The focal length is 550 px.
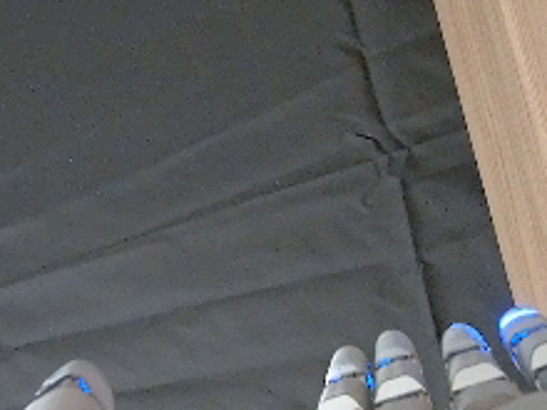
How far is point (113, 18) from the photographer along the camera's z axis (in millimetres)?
804

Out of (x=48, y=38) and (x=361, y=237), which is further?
(x=48, y=38)

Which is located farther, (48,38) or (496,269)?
(48,38)

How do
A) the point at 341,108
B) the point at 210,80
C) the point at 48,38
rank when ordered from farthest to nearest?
the point at 48,38 > the point at 210,80 > the point at 341,108

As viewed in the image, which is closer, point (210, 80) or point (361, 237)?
point (361, 237)

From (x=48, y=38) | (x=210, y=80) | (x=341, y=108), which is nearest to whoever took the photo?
(x=341, y=108)

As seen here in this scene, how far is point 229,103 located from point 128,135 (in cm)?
15.0

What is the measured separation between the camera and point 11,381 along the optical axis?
0.715m

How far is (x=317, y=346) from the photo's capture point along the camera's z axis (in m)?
0.611

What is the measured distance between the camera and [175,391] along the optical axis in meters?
0.653

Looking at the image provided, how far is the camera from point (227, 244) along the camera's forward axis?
26.38 inches

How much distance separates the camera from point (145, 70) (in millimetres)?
765

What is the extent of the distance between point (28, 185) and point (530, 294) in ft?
2.161

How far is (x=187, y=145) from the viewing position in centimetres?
71.7

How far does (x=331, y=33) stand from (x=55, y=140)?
1.327 feet

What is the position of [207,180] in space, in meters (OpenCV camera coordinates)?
(-0.084, -0.025, 0.697)

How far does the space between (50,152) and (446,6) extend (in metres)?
0.547

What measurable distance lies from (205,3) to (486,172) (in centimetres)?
43.6

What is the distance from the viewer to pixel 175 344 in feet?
2.186

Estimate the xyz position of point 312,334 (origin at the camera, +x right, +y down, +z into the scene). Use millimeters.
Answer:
(42, 137, 615)

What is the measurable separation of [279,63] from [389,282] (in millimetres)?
278

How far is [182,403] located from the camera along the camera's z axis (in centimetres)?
64.7

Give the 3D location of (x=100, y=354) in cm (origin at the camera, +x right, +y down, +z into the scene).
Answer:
(-22.7, 18.1, 69.2)
